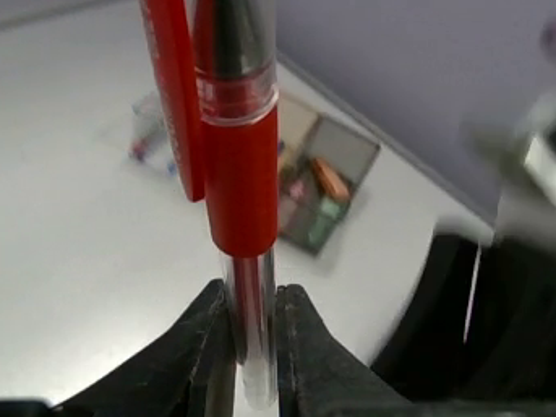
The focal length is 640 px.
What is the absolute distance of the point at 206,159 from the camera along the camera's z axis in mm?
111

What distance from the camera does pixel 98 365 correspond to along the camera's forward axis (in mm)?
516

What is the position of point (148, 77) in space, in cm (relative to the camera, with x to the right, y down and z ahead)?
(-16.2, -16.3, 79.7)

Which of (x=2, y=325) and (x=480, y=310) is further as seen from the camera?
(x=2, y=325)

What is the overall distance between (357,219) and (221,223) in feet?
2.093

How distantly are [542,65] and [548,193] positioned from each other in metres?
0.594

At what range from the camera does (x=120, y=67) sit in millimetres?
791

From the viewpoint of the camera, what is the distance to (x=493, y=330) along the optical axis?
261mm

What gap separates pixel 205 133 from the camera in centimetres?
10.8

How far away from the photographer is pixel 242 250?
0.395 feet

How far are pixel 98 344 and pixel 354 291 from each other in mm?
272

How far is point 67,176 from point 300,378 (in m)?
0.600

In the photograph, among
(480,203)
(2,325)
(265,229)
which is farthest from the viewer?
(480,203)

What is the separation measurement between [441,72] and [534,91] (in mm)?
123

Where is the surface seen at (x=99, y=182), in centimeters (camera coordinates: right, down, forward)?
(-18.2, -2.6, 65.1)

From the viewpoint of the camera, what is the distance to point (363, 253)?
712 millimetres

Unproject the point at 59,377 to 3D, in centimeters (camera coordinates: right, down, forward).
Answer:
(-17.3, 13.4, 49.8)

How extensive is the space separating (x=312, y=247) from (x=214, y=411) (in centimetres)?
57.7

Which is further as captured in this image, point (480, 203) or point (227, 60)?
point (480, 203)

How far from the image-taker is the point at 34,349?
50.6cm

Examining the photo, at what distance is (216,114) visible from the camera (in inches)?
4.11

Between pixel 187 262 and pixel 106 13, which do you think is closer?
pixel 187 262

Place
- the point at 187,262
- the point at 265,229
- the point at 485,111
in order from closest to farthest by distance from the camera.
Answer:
the point at 265,229 < the point at 187,262 < the point at 485,111
